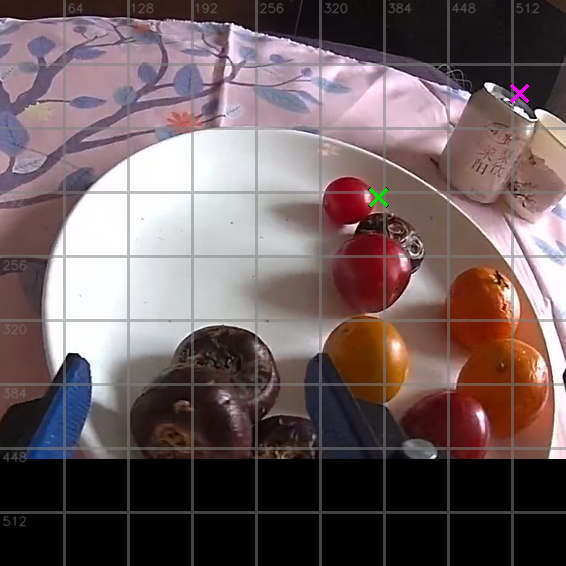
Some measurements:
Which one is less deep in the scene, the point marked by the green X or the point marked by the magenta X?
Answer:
Looks like the point marked by the green X.
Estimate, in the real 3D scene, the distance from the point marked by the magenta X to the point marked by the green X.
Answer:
Looks like 51.5 inches.
